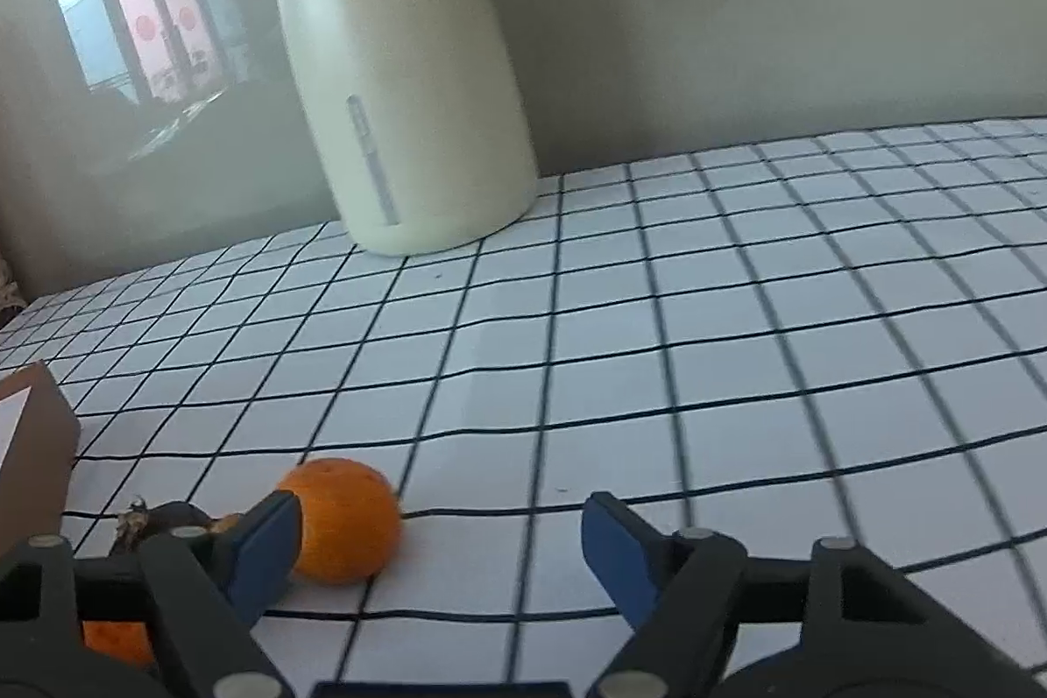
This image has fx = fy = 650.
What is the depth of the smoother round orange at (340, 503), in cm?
19.2
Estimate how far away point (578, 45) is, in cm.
42.8
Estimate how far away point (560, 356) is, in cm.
26.3
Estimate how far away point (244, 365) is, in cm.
33.8
